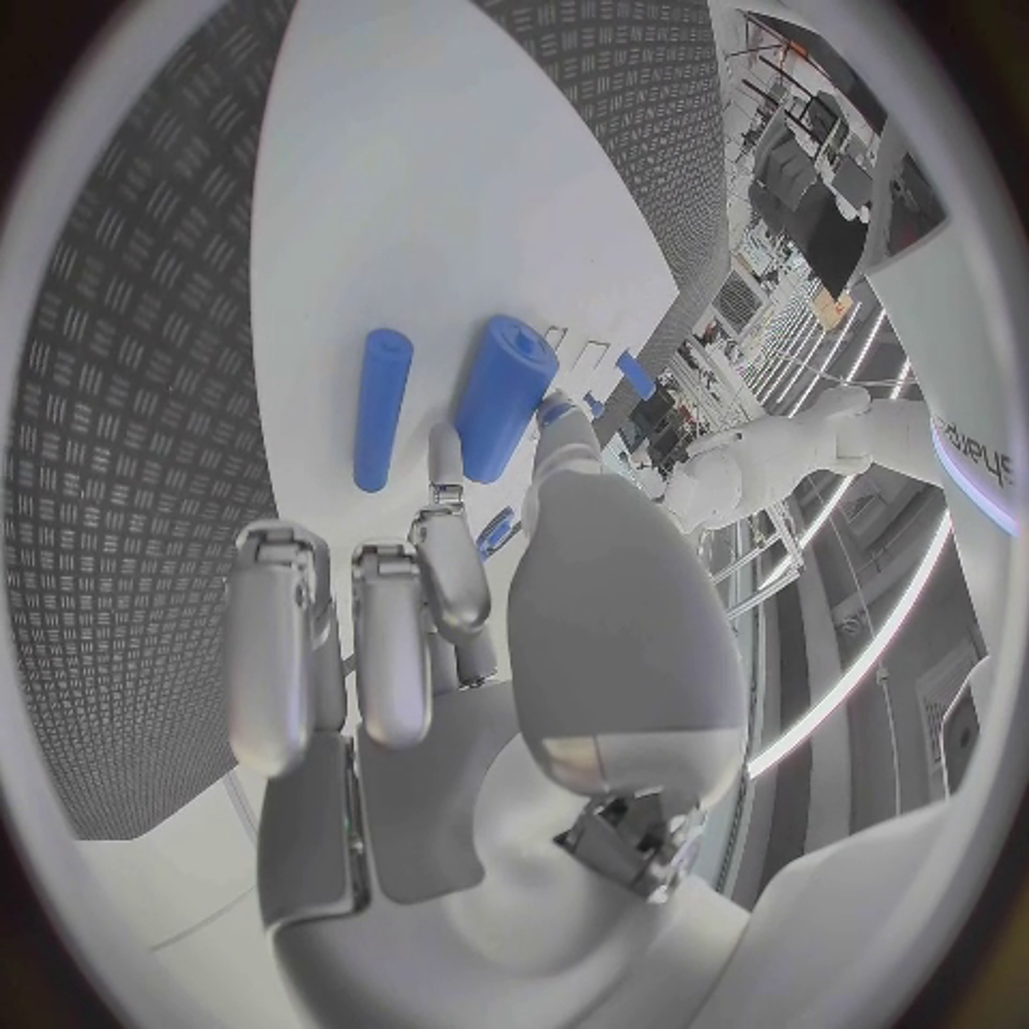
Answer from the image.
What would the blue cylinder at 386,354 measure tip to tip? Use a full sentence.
The maximum extent of the blue cylinder at 386,354 is roughly 47 millimeters.
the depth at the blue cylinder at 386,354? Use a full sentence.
The z-distance from the camera to the blue cylinder at 386,354 is 70 millimeters.
